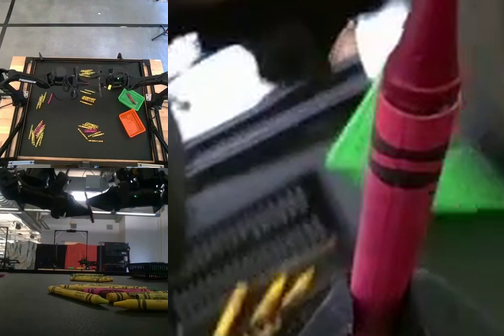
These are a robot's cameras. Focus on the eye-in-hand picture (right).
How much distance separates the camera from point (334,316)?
around 91mm
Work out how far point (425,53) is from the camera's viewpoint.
around 69mm
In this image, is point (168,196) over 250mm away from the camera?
no
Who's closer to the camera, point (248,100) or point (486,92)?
point (486,92)
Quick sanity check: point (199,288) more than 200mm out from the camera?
yes
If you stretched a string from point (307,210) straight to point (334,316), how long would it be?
around 338mm
